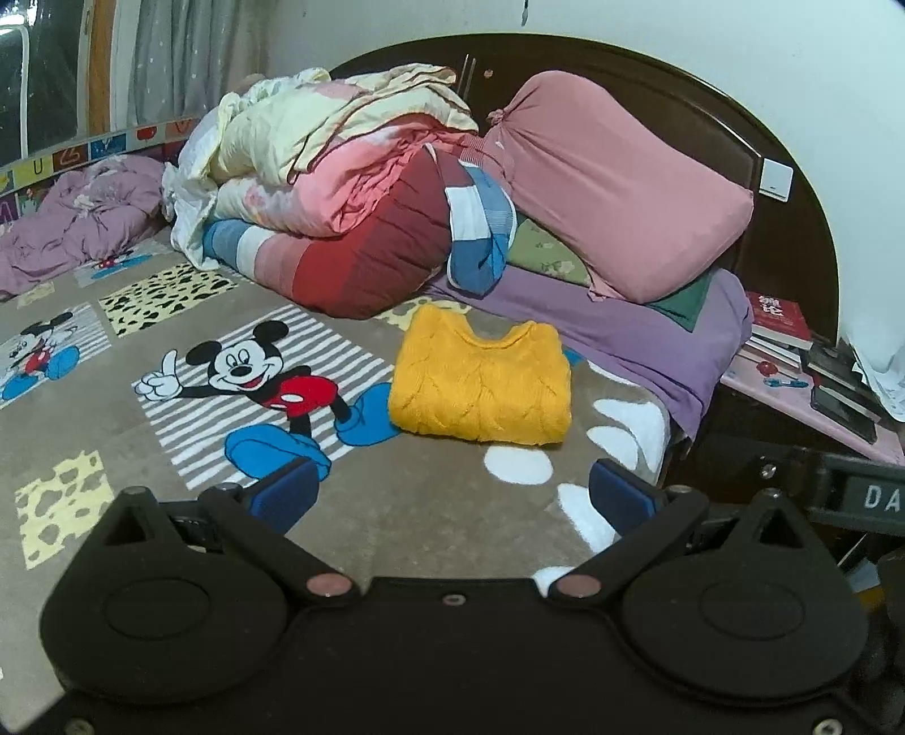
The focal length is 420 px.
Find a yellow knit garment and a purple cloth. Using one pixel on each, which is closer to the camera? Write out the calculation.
Yellow knit garment: at (460, 384), depth ≈ 42.2 cm
Purple cloth: at (636, 343), depth ≈ 57.4 cm
Comparison: 42.2 < 57.4
Closer to the camera: yellow knit garment
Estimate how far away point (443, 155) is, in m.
0.68
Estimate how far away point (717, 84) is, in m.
0.65
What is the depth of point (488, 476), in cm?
39.5
